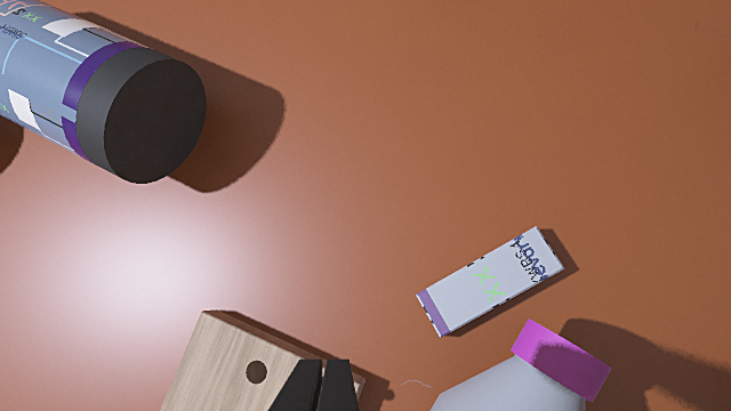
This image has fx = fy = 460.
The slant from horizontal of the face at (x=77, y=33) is 39 degrees.
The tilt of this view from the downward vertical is 15 degrees.
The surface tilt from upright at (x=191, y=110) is 0 degrees.
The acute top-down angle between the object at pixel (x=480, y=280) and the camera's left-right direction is 29 degrees.
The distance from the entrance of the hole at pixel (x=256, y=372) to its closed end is 0.9 centimeters.
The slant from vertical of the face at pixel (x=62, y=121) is 53 degrees.
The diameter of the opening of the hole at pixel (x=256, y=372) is 1.0 centimeters.
